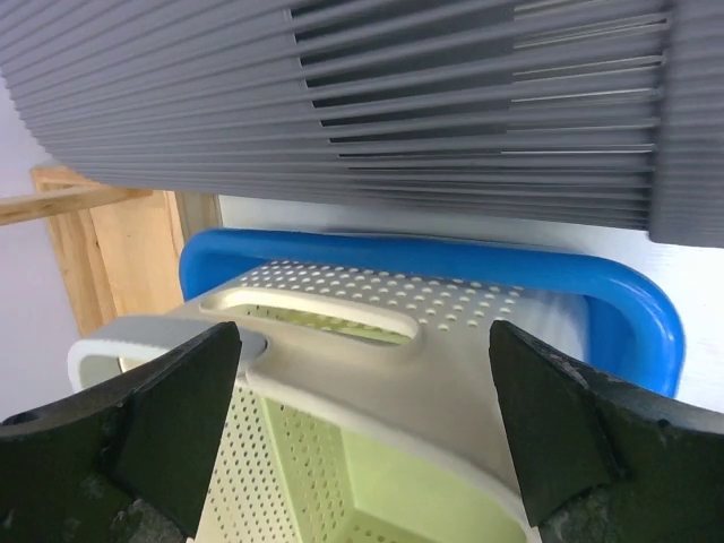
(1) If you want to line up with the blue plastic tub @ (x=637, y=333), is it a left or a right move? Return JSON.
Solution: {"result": "right"}
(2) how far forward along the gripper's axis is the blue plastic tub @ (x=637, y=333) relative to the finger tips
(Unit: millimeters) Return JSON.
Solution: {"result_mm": 25}
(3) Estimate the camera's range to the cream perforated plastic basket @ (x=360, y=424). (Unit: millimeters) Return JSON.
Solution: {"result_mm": 149}
